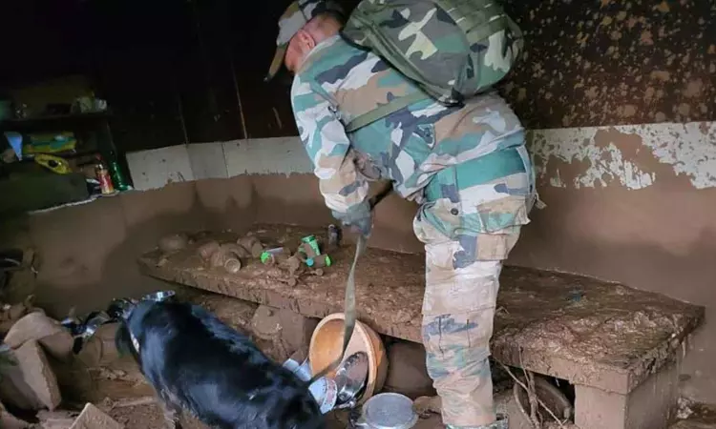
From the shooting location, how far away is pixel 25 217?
3418mm

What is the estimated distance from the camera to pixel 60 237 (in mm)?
3568

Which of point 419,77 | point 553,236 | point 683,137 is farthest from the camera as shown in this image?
point 553,236

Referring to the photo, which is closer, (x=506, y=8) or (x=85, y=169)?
(x=506, y=8)

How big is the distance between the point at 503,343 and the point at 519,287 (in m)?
0.51

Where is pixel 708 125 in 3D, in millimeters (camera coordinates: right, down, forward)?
(1219, -310, 2104)

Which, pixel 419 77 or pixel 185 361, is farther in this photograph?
pixel 185 361

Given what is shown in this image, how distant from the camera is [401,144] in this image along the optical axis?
185 centimetres

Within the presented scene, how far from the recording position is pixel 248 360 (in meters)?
2.27

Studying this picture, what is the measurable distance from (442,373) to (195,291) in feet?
7.75

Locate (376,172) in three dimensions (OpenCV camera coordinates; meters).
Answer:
(0.06, -0.14, 2.05)

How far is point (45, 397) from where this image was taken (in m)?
2.67

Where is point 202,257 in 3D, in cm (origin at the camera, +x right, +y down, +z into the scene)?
(-92, 26, 360)

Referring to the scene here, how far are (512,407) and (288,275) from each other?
1317mm

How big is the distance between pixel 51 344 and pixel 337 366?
1.52 metres

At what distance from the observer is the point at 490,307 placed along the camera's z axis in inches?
74.0

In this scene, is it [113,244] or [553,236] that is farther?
[113,244]

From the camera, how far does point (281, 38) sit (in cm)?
202

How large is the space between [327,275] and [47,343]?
1.40 m

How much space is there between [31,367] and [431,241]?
75.8 inches

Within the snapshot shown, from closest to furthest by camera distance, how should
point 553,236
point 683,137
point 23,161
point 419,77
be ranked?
point 419,77 → point 683,137 → point 553,236 → point 23,161

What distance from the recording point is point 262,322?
311 centimetres

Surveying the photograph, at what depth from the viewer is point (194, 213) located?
4219mm
